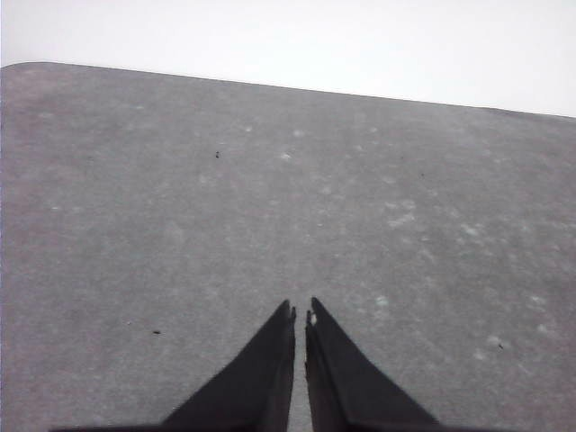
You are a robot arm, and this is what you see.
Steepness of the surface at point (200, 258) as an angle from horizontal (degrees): 0
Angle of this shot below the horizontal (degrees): 33
